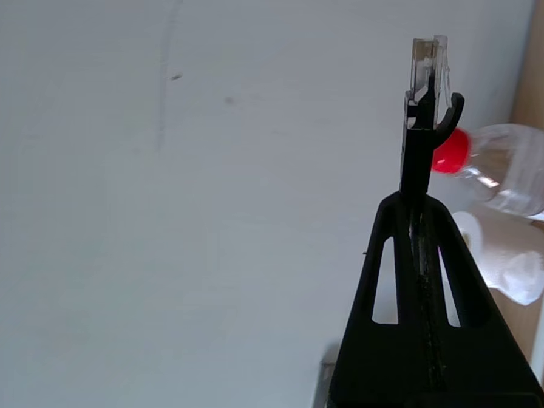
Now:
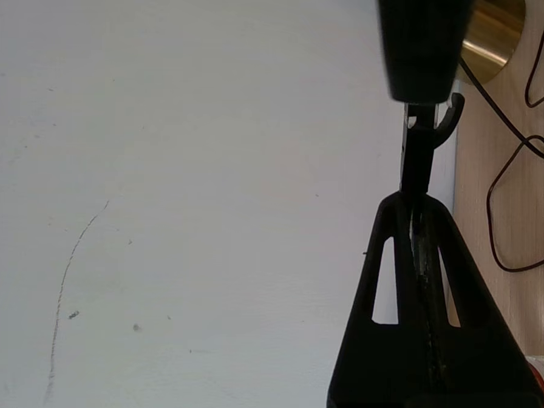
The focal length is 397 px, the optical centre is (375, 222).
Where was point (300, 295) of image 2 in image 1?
[372, 104]
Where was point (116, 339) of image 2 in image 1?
[210, 116]
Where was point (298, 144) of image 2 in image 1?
out of view
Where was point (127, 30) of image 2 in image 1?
out of view
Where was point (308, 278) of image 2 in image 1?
[380, 90]
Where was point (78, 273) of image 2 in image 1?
[176, 49]
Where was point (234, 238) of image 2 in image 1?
[314, 38]
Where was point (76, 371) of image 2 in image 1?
[179, 139]
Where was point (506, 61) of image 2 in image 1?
out of view
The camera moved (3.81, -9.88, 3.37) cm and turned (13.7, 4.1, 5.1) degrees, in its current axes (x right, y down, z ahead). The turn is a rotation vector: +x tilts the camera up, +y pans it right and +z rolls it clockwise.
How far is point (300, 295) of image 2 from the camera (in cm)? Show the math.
Match in image 1: (372, 104)
Lens distortion: small
Corrected for the turn = (372, 104) rotated by (-13.7, -4.1, -5.1) degrees = (338, 204)
Shift in y = 204 − 295 = -91 px
Pixels from centre = 204 − 222 = -18 px
Depth = (focal length × move down − pixels from centre × move ahead) ÷ shift = (397 × (-9.88) − (-18) × 3.37) ÷ (-91) = (-3922.36 − (-60.66)) ÷ (-91) = -3861.7 ÷ (-91) = 42.4 cm
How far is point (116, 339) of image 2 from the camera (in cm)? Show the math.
Match in image 1: (210, 116)
Lens distortion: small
Corrected for the turn = (210, 116) rotated by (-13.7, -4.1, -5.1) degrees = (176, 228)
Shift in y = 228 − 339 = -111 px
Pixels from centre = 228 − 222 = 6 px
Depth = (focal length × move down − pixels from centre × move ahead) ÷ shift = (397 × (-9.88) − 6 × 3.37) ÷ (-111) = (-3922.36 − 20.22) ÷ (-111) = -3942.58 ÷ (-111) = 35.5 cm
